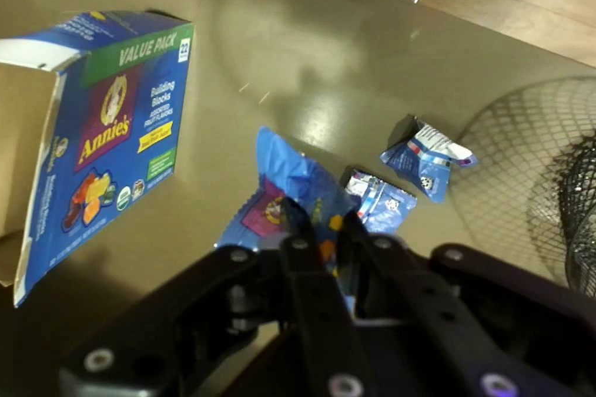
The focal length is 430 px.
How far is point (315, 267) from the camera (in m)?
0.116
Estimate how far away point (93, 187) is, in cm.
33.2
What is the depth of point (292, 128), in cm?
44.4
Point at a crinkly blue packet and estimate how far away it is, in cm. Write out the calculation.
Position in the image: (422, 157)
Opposite edges: (410, 181), (447, 137)
Span in the image = √((447 - 410)² + (181 - 137)²) = 57 px
Real span ≈ 5.1 cm
Depth = focal length × real span / span in the image = 430 × 5.1 / 57 = 38.5 cm
